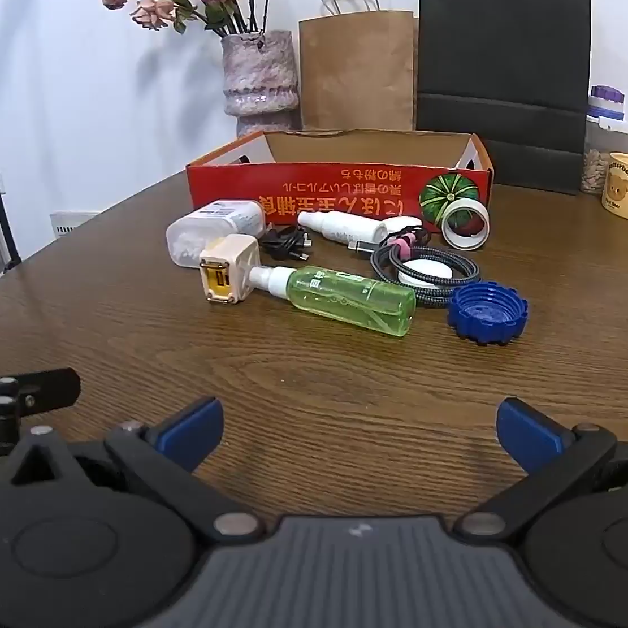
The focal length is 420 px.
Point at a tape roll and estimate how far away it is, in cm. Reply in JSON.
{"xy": [459, 241], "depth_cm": 39.4}
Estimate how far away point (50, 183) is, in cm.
103.7
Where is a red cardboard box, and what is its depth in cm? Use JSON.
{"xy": [377, 174], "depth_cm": 39.8}
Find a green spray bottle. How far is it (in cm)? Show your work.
Position in the image: (346, 297)
Opposite edges: (325, 316), (337, 271)
Apparent size = √((337 − 325)² + (316 − 271)²) = 47 px
Physical size ≈ 3.2 cm
Distance from the camera = focal length × physical size ÷ apparent size = 420 × 3.2 ÷ 47 = 28.6 cm
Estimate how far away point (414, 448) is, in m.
0.199
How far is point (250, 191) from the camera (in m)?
0.429
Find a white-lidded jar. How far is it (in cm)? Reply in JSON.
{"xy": [224, 218], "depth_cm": 35.1}
